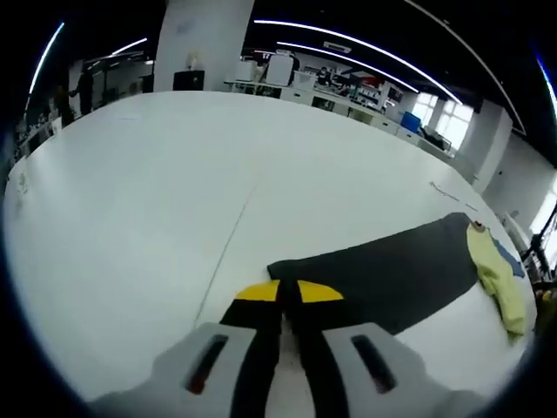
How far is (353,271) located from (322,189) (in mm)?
121

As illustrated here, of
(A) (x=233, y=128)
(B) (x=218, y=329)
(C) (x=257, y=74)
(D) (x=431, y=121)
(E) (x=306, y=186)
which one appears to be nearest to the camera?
(B) (x=218, y=329)

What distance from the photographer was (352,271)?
14.6cm

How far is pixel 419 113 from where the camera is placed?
4.91m

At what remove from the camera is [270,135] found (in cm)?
35.9

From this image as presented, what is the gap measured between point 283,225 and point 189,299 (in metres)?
0.11

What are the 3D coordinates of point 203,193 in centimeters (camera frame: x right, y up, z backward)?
(-9.0, 1.1, -18.4)

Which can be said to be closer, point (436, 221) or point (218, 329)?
point (218, 329)

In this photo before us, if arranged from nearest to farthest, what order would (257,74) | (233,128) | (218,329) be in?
(218,329) < (233,128) < (257,74)

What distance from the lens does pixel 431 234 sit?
0.21 metres

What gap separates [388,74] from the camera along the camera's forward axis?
181.05 inches

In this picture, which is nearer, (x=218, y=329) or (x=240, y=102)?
(x=218, y=329)

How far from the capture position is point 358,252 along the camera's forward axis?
16.3 centimetres

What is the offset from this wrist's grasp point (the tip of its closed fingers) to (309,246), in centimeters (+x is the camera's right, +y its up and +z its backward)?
(2.3, 1.2, -3.6)

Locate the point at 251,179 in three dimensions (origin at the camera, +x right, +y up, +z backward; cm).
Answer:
(-4.4, 3.0, -22.1)

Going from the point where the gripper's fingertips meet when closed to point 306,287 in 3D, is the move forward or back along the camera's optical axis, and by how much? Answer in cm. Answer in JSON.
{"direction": "back", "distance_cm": 1.8}

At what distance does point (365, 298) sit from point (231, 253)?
0.384ft

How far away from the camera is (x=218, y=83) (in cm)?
185.0

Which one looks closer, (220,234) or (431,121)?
(220,234)

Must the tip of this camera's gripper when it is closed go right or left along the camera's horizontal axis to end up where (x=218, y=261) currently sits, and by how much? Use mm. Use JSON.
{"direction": "left", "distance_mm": 50}

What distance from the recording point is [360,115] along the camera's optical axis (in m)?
2.30

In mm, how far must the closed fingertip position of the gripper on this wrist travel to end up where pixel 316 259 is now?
37

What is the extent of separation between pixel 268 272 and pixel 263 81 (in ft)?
7.50

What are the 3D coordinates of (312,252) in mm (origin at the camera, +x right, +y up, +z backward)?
(22, -42, -155)

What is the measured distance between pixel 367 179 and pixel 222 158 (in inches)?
9.43

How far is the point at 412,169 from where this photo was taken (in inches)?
17.26

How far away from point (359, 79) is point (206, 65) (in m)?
4.64
